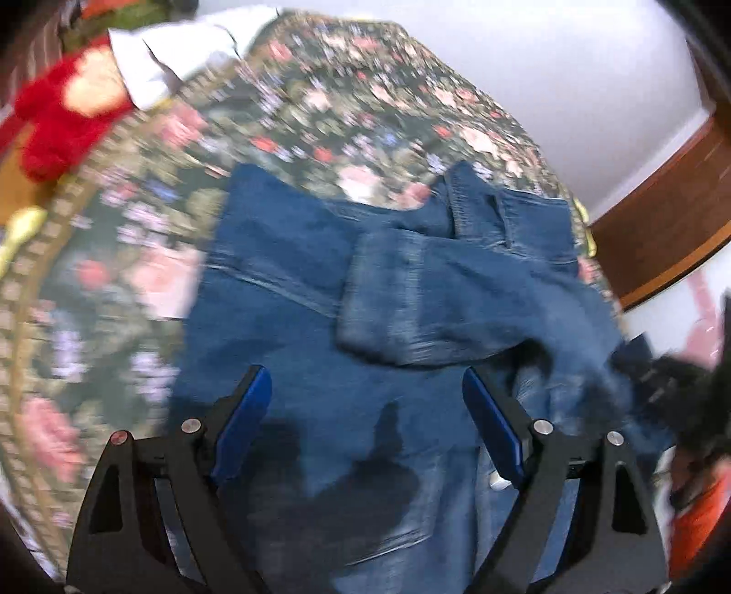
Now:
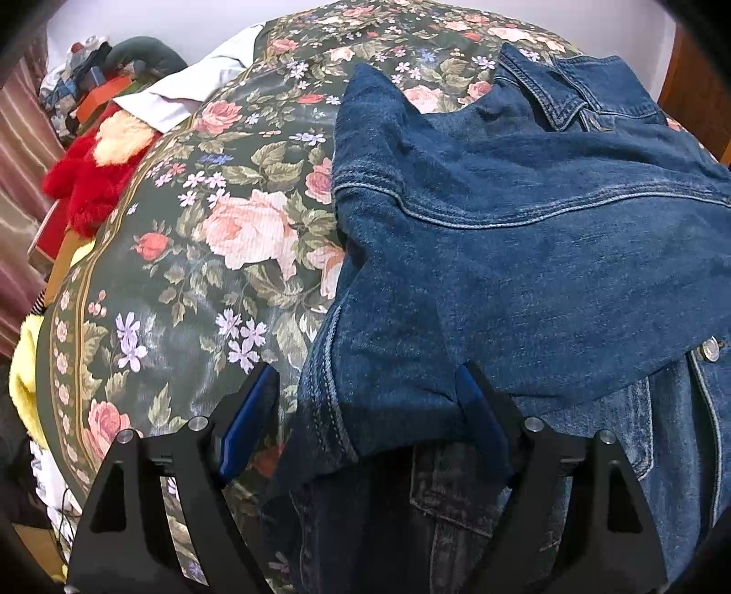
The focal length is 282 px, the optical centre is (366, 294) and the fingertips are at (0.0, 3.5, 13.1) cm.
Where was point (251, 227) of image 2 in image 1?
[173, 284]
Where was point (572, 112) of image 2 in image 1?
[483, 247]
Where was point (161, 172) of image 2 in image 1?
[110, 185]
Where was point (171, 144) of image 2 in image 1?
[129, 144]
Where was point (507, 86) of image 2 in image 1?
[438, 204]
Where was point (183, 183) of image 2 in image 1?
[124, 212]
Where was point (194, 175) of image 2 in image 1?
[136, 204]
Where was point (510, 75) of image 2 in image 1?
[445, 195]
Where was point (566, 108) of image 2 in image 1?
[479, 243]
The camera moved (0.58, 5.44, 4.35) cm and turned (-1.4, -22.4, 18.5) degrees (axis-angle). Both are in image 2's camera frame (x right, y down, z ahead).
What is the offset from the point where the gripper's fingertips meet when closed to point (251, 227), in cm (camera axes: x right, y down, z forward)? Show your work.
In image 1: (173, 284)
Lens distortion: too large to triangulate
Depth ≈ 13.9 cm
Right of the camera ≈ -6.1 cm
Down from the camera ≈ -3.6 cm
Offset = (right, down, depth) - fingertips = (-6.1, -3.6, 13.9) - (0.0, 3.5, 13.1) = (-6.1, -7.1, 0.8) cm
Between the fingers? no
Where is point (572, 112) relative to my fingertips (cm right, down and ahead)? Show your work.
In image 1: (483, 247)
Lens distortion: too large to triangulate
Depth ≈ 15.0 cm
Right of the camera ≈ 17.4 cm
Down from the camera ≈ -15.4 cm
Offset = (right, down, depth) - fingertips = (17.4, -15.4, 15.0) - (0.0, 3.5, 13.1) = (17.4, -18.9, 1.9) cm
Between the fingers? no
